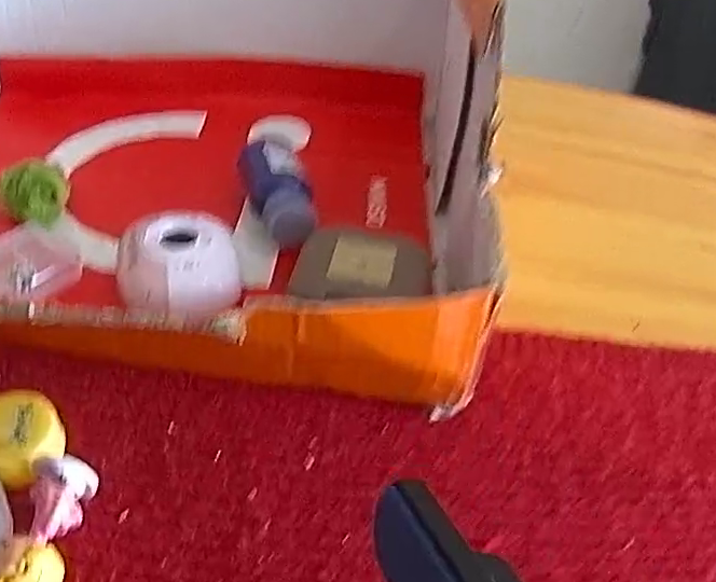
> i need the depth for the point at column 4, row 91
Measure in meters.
0.324 meters
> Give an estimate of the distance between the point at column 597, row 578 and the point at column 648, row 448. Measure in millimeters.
60 millimeters
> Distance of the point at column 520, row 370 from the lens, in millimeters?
241 millimeters
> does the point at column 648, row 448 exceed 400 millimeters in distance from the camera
no
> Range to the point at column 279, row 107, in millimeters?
353 millimeters
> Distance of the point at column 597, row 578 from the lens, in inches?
7.1 inches
